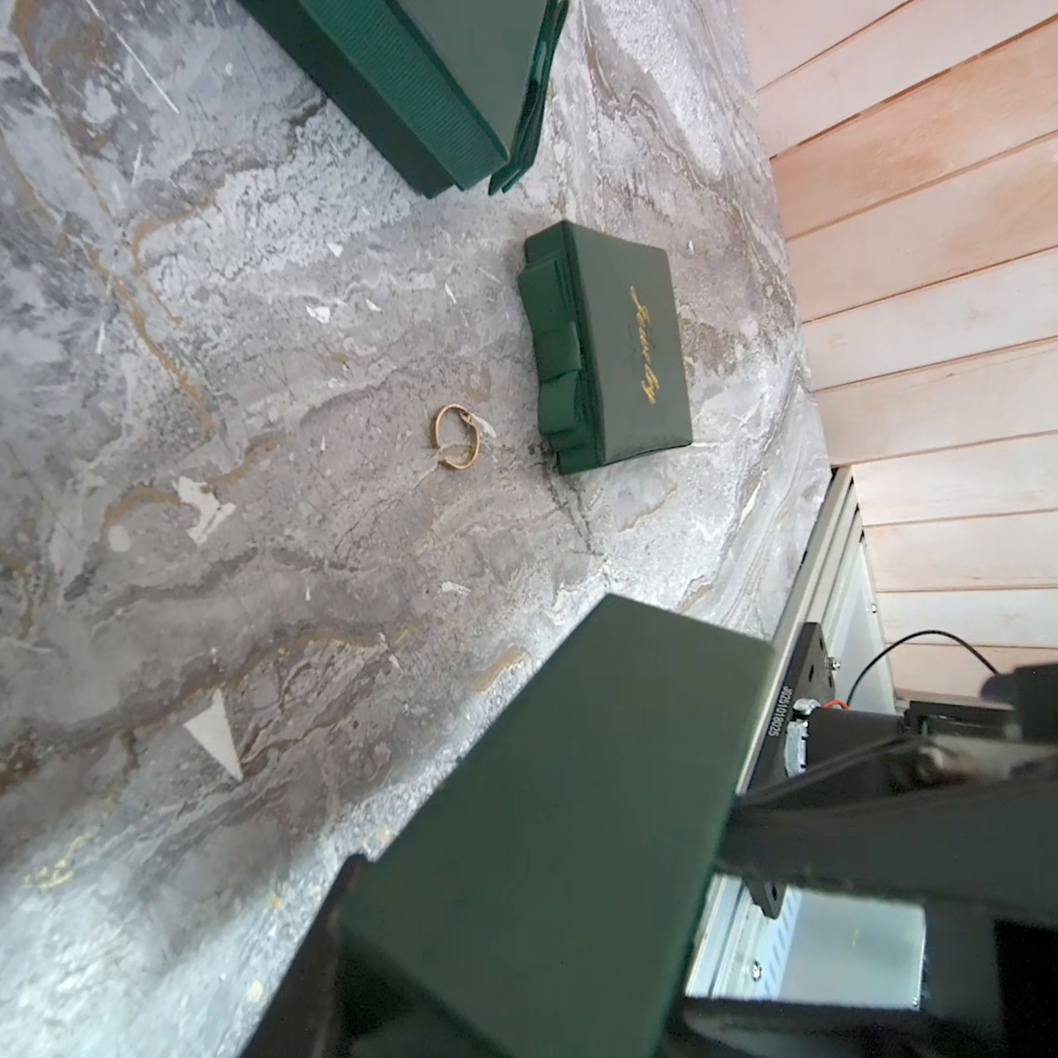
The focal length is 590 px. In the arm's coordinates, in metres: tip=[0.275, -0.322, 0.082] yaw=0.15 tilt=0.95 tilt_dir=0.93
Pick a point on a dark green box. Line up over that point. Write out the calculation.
Dark green box: pixel (435, 71)
Spot straight below the gripper: (262, 798)
Error right in the image ≈ 0.018 m
Error up in the image ≈ 0.166 m
Image right, in the arm's axes = (cos(yaw), sin(yaw)) = (cos(0.15), sin(0.15)) = (0.989, 0.149)
Image up, in the arm's axes = (-sin(yaw), cos(yaw)) = (-0.149, 0.989)
Move = error right × image right + error up × image up = 0.018 × (0.989, 0.149) + 0.166 × (-0.149, 0.989) = (-0.007, 0.167) m
Target = tip + move = (0.275, -0.322) + (-0.007, 0.167) = (0.268, -0.155) m
Length of the move = √((-0.007)² + 0.167²) = 0.167 m
Lined up before the move (within 0.02 m)? 0.167 ≥ 0.02, so no
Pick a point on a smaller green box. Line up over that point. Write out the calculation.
Smaller green box: pixel (593, 280)
Spot straight below the gripper: (262, 798)
Error right in the image ≈ 0.110 m
Error up in the image ≈ 0.156 m
Image right, in the arm's axes = (cos(yaw), sin(yaw)) = (cos(0.15), sin(0.15)) = (0.989, 0.149)
Image up, in the arm's axes = (-sin(yaw), cos(yaw)) = (-0.149, 0.989)
Move = error right × image right + error up × image up = 0.110 × (0.989, 0.149) + 0.156 × (-0.149, 0.989) = (0.086, 0.171) m
Target = tip + move = (0.275, -0.322) + (0.086, 0.171) = (0.361, -0.151) m
Length of the move = √(0.086² + 0.171²) = 0.191 m
Lined up before the move (within 0.02 m)? 0.191 ≥ 0.02, so no
